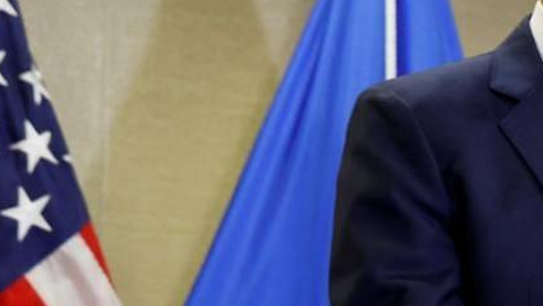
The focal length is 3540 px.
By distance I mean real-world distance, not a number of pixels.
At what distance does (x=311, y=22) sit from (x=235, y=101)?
52cm

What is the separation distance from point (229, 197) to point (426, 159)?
463cm

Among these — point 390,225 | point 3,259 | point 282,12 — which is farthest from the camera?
point 282,12

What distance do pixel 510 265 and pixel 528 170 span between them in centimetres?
17

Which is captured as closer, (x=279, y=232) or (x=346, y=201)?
(x=346, y=201)

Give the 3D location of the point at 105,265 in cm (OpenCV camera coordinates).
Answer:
(-35, 23, 741)

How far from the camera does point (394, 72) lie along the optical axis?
7.81 m

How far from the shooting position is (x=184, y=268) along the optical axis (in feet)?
26.9

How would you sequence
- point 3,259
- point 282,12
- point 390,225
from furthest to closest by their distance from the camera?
point 282,12
point 3,259
point 390,225

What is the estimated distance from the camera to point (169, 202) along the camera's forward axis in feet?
27.0

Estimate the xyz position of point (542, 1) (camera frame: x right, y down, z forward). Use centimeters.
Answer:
(32, -18, 417)

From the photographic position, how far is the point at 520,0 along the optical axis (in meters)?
9.25

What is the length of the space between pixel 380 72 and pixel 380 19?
164 millimetres

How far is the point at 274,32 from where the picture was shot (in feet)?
28.3

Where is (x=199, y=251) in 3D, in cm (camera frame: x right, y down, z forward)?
(-17, 23, 823)

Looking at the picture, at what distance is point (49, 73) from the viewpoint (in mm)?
8099

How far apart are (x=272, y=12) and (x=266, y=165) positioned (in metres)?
0.93

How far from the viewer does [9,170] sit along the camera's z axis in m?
7.29

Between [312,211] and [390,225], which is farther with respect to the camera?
[312,211]

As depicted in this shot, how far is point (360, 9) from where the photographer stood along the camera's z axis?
800 centimetres

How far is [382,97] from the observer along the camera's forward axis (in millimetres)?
3869

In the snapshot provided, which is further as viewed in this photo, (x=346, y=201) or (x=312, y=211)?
(x=312, y=211)

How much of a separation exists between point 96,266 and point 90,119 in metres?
0.85
